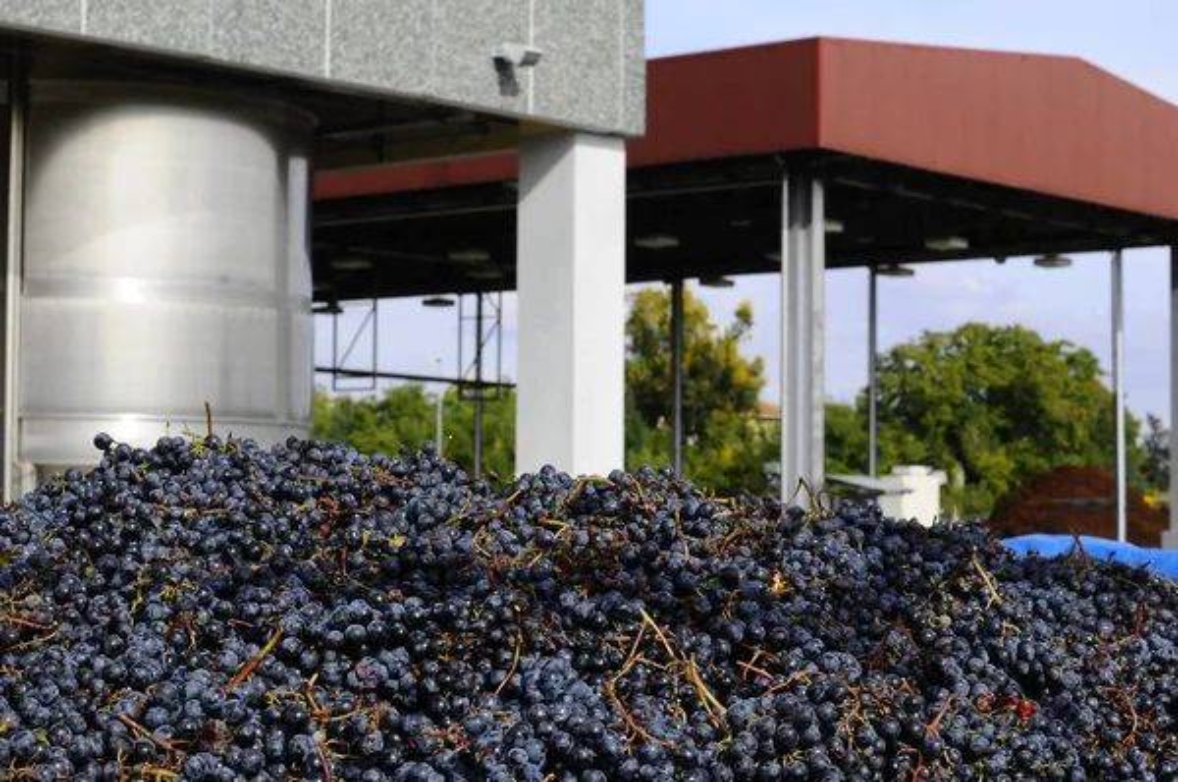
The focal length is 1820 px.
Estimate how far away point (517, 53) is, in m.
11.805
